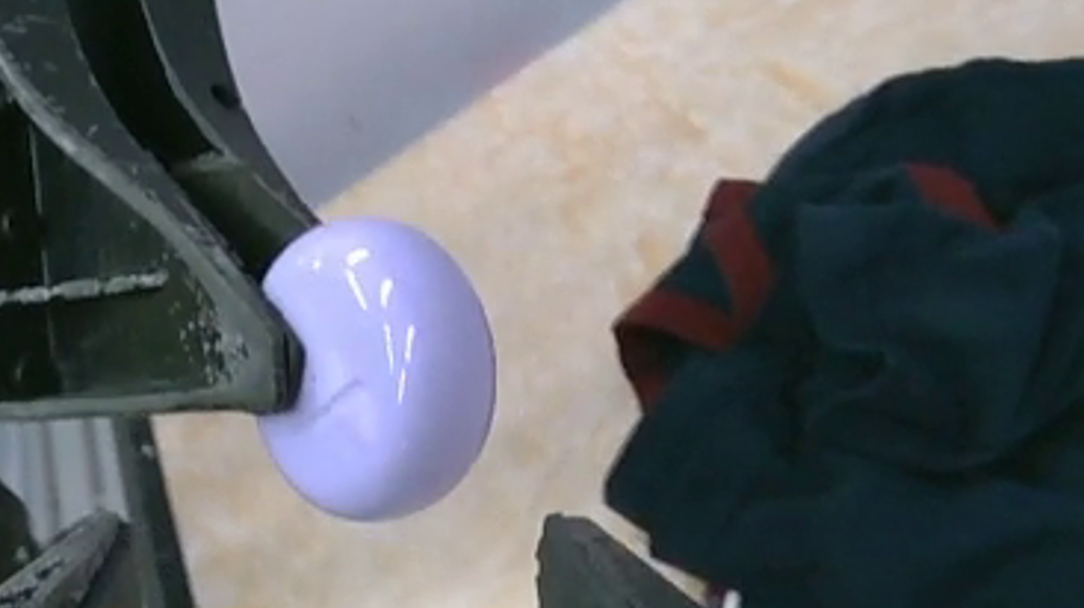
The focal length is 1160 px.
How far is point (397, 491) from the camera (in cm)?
17.9
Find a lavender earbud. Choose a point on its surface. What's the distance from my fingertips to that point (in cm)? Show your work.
Where the fingertips would meet: at (348, 535), depth ≈ 14.9 cm
Lavender earbud: at (388, 426), depth ≈ 17.5 cm
Forward = object depth − fingertip depth = 17.5 − 14.9 = 2.6 cm
Right of the fingertips ≈ 0.5 cm
Down from the fingertips ≈ -1.3 cm
Total distance = √(forward² + right² + down²) = √(2.6² + 0.5² + (-1.3)²) = 2.9 cm
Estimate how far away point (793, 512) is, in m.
0.373
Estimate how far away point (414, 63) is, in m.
0.749
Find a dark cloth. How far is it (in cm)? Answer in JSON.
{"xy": [920, 367], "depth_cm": 36.4}
